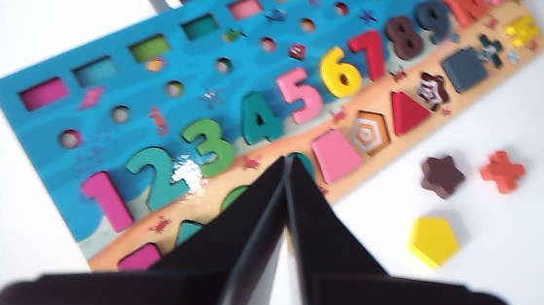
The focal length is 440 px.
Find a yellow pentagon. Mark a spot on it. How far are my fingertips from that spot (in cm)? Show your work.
Where the fingertips would meet: at (292, 169), depth ≈ 13.7 cm
Yellow pentagon: at (433, 243), depth ≈ 32.1 cm
Forward = object depth − fingertip depth = 32.1 − 13.7 = 18.4 cm
Right of the fingertips ≈ 9.6 cm
Down from the fingertips ≈ 8.1 cm
Distance = √(forward² + right² + down²) = √(18.4² + 9.6² + 8.1²) = 22.3 cm
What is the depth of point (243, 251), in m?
0.090
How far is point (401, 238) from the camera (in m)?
0.332
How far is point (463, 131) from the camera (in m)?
0.386
